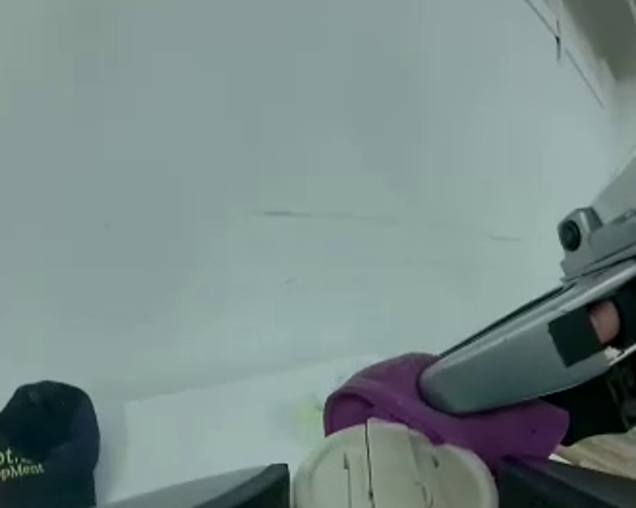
What's the distance from my viewpoint to the bunched cloth near (403, 402) in centimeters?
Answer:
roughly 10.7 cm
depth of the surface at (596, 126)
In centimeters, please.
Answer:
roughly 126.5 cm
Need to know if the surface at (383, 64) is further from the camera than the surface at (577, 472).
Answer:
yes
The surface at (314, 203) vs the surface at (167, 315): is the first one farther from the camera?
Answer:
yes
